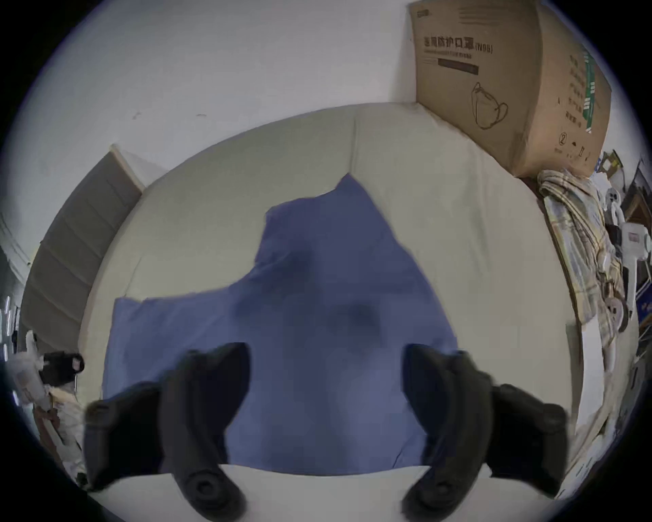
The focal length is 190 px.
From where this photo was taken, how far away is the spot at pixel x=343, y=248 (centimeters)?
Roughly 22.9cm.
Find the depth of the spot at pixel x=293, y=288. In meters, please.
Roughly 0.219m.
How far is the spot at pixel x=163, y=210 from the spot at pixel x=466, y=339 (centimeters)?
Roughly 74.6cm.
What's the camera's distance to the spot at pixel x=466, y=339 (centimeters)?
Roughly 15.1cm.
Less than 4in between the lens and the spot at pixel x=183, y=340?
No.
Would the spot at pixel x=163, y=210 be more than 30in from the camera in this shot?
No.
